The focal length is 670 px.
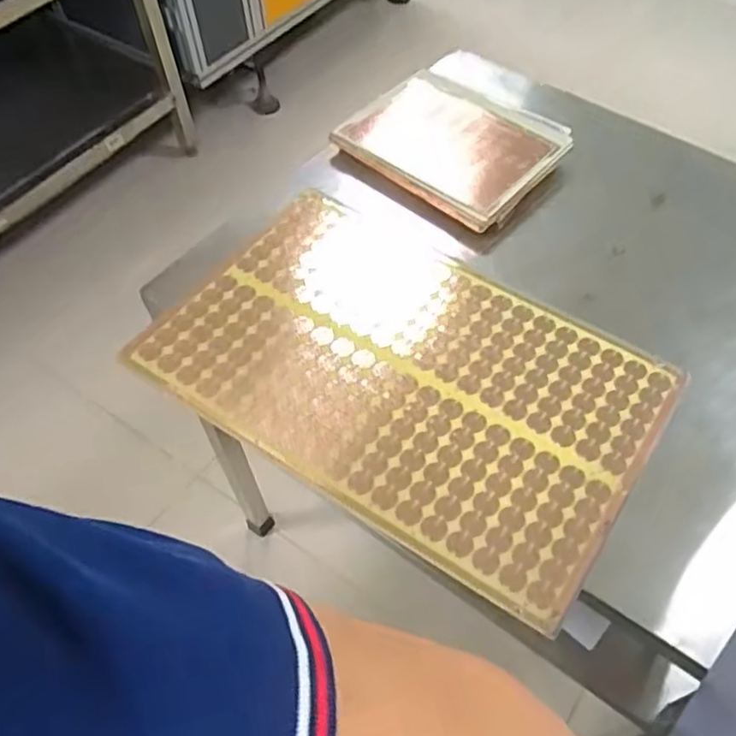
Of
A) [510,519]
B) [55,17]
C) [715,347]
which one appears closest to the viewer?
[510,519]

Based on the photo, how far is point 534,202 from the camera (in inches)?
30.93

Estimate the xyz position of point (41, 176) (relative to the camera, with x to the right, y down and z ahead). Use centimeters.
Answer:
(-67.1, -39.3, 146.7)

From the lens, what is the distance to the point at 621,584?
0.567 meters

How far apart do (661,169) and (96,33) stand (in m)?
1.537

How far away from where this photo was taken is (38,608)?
128mm

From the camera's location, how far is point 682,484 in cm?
59.4

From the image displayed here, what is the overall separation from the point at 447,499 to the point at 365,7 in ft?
7.431

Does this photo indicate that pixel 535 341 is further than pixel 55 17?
No

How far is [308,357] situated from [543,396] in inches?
9.14

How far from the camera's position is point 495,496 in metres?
0.576

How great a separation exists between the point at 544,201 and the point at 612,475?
358 mm

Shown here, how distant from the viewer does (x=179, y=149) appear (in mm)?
1889

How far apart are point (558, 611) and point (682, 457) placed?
0.197m

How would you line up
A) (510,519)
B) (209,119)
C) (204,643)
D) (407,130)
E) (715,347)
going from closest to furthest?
(204,643) < (510,519) < (715,347) < (407,130) < (209,119)

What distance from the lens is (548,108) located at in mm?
896

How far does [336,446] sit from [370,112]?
1.502 ft

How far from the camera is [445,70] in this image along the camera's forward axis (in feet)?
3.192

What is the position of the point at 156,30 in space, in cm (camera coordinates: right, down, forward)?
(-50.5, -81.1, 170.4)

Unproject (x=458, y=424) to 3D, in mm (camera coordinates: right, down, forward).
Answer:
(85, 54, 620)

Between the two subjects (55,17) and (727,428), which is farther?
(55,17)

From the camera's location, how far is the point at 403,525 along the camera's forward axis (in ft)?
1.851

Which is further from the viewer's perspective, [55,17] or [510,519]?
[55,17]
